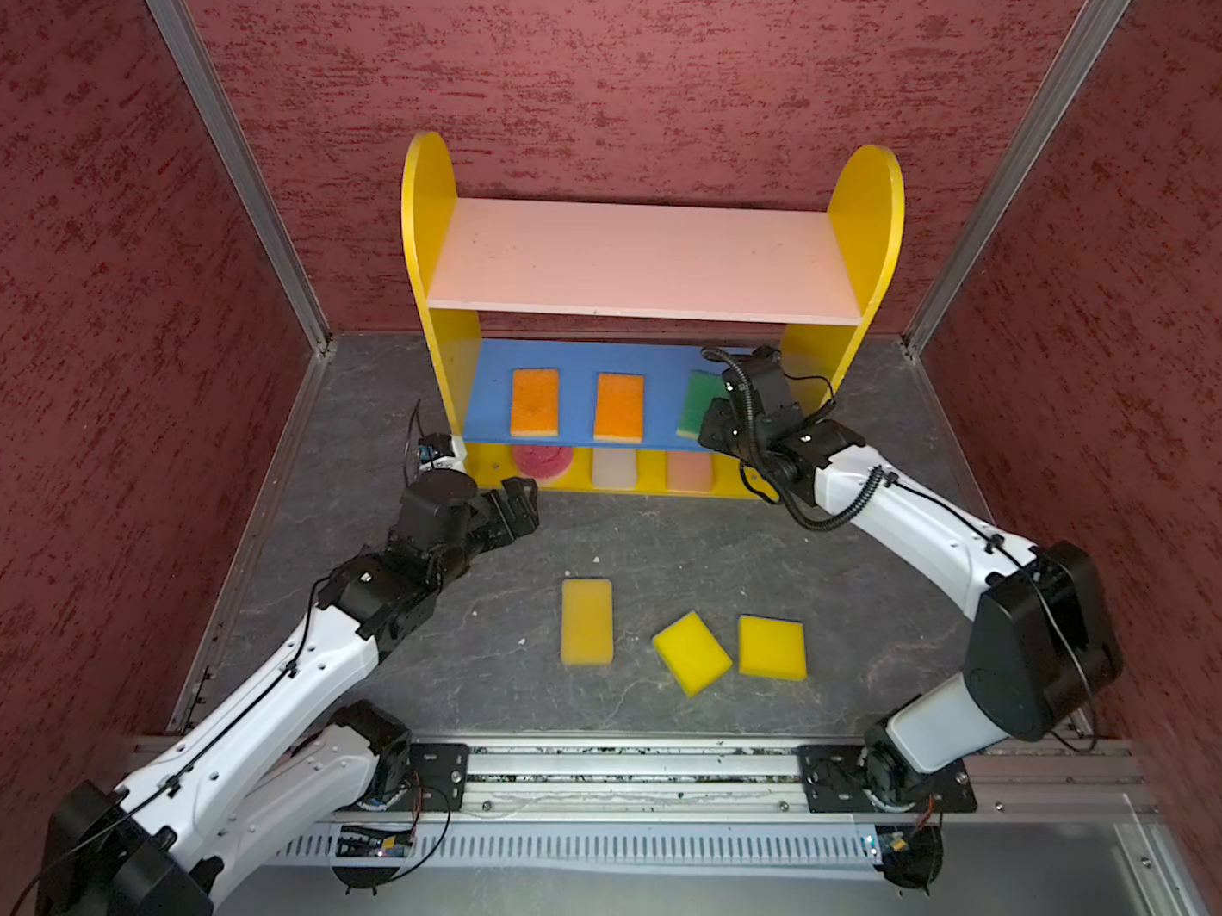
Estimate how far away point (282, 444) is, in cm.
112.7
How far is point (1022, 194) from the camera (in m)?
0.986
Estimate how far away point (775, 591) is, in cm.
91.1
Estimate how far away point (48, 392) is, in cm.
64.1
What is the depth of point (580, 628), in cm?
85.9
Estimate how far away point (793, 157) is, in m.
0.974
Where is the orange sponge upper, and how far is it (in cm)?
(535, 393), 93.9 cm
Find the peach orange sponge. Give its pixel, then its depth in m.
(685, 471), 1.001 m
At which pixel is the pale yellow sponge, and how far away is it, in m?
(586, 608), 0.879 m
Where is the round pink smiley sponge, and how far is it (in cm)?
(543, 461), 99.8 cm
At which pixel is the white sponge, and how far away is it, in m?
(613, 468), 0.996 m
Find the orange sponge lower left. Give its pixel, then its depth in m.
(617, 398), 0.937 m
